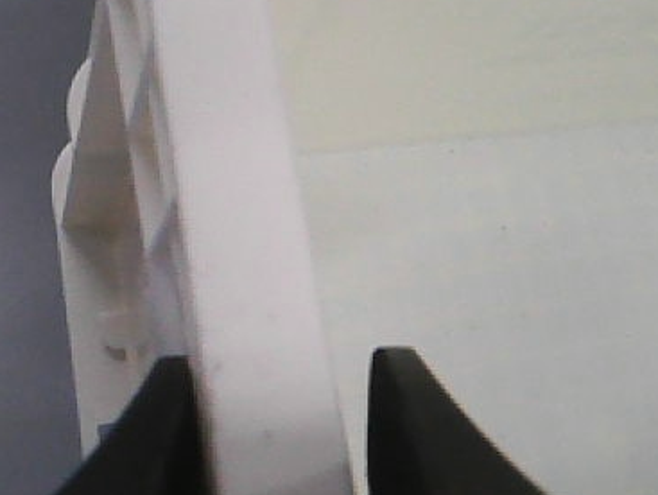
Could you estimate how far the point at (445, 422) is from the camera? [centimeters]

about 9.8 centimetres

Distance of the point at (567, 259) from the lens? [centimeters]

about 36.9 centimetres

Looking at this photo, would you say the point at (361, 17) is nearer to the camera than the point at (337, 244)?

yep

Next, the distance between the point at (337, 244) and the point at (445, 422). [centimeters]

about 24.5 centimetres

Would you say the point at (232, 393) sits under 20 centimetres away from the camera?

yep

